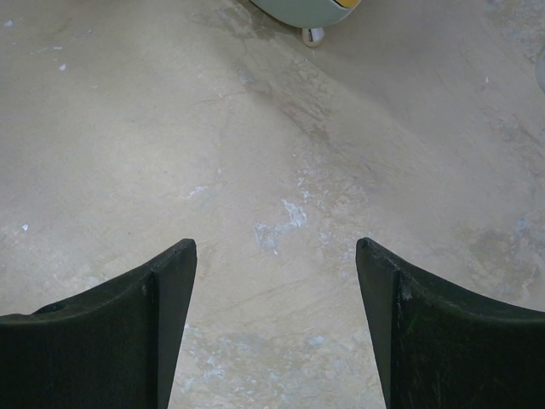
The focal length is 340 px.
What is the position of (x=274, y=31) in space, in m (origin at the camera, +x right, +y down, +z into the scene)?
(-0.004, -0.197, 0.369)

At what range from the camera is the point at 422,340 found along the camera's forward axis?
82 millimetres

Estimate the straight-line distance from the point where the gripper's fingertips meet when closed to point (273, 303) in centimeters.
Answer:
19.3

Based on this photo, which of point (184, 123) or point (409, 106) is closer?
point (184, 123)

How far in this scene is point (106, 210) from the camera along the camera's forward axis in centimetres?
32.3

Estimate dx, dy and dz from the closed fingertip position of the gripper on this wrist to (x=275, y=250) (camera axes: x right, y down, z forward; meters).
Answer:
(-0.002, 0.026, 0.185)

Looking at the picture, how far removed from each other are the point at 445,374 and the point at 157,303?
0.259 feet

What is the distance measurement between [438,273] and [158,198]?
297 mm

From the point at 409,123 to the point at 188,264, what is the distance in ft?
1.05

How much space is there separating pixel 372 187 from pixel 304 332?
6.45 inches

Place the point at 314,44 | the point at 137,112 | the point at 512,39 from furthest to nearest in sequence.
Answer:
the point at 512,39
the point at 314,44
the point at 137,112

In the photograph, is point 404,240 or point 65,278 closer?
point 65,278

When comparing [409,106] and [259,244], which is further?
[409,106]

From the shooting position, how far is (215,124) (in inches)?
13.66

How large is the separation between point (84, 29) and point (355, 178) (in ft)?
1.07

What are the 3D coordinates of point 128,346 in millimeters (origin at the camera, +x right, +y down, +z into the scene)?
(-37, 34, 83)

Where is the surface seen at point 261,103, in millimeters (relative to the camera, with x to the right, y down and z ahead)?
(-18, -112, 355)

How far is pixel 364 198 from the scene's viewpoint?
352 millimetres

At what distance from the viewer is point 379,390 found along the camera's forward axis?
325 mm

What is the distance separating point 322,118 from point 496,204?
0.705 ft

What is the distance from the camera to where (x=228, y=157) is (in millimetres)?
343

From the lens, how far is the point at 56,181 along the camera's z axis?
1.056 feet

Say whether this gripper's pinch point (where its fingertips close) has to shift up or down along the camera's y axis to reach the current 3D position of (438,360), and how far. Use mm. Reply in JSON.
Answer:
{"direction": "down", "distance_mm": 18}

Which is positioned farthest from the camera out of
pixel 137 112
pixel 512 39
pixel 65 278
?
pixel 512 39

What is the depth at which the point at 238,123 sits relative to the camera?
1.147ft

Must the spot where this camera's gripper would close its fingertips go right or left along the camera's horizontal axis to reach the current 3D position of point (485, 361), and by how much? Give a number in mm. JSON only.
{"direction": "right", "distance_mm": 37}

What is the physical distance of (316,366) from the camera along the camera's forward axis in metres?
0.32
